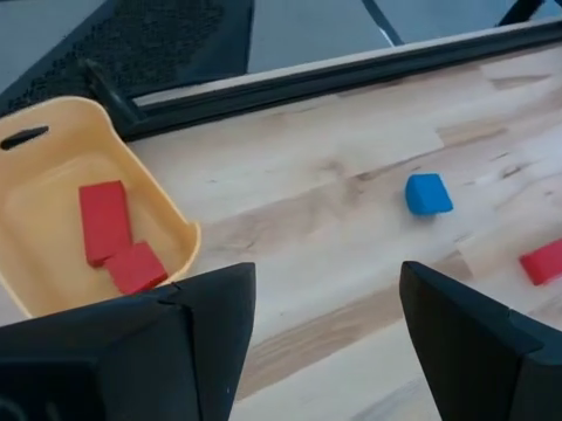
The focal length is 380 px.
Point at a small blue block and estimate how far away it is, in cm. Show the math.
Position in the image: (426, 197)
Edge pixels: (405, 195), (447, 193)
Apparent size = √((447 − 405)² + (195 − 193)²) = 42 px
Physical size ≈ 3.7 cm
Depth = focal length × physical size ÷ apparent size = 380 × 3.7 ÷ 42 = 33.5 cm
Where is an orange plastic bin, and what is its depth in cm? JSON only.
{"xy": [13, 171], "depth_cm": 27.0}
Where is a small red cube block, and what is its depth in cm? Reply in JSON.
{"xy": [135, 268], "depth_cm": 25.5}
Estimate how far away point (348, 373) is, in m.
0.28
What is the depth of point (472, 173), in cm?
38.8
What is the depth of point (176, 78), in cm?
70.3
